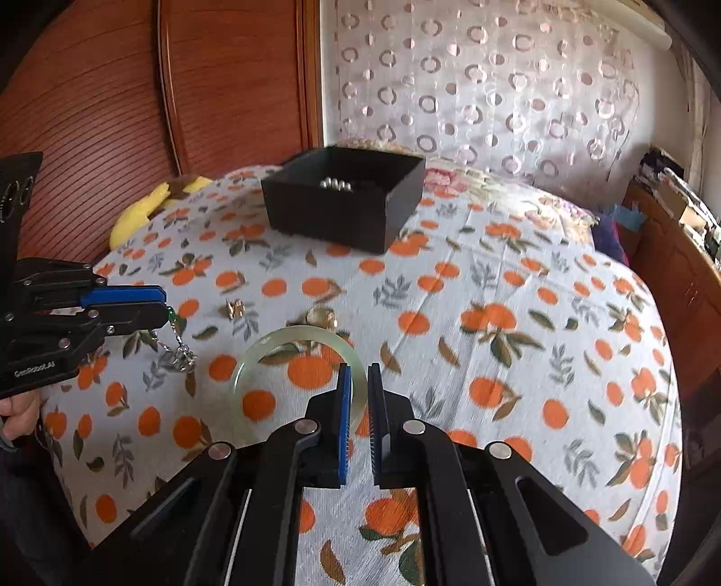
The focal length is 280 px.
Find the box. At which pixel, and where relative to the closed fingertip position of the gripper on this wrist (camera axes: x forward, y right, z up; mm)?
[343,199], offset (81, -14, 120)

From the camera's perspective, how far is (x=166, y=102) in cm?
53.2

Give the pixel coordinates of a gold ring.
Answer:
(322,316)

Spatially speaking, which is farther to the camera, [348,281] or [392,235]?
[392,235]

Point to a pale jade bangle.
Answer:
[271, 340]

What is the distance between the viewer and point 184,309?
0.197 meters

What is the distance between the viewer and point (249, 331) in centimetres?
18.2

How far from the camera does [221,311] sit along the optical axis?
0.196 metres

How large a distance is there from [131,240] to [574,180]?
231.7 centimetres

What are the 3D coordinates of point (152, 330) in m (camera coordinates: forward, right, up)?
(0.177, -0.166, -0.021)

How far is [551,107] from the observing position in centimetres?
115.3

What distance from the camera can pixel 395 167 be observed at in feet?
0.945

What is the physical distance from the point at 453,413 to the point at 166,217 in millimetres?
431

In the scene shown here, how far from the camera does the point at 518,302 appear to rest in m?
0.197

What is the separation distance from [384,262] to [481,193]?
963mm

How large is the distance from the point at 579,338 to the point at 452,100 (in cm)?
202.7

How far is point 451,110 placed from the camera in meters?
1.545

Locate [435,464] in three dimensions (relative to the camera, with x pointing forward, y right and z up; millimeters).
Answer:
(63, 20, -42)

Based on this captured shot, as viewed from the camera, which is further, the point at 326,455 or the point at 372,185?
the point at 372,185

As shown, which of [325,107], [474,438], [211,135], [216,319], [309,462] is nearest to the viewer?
[309,462]
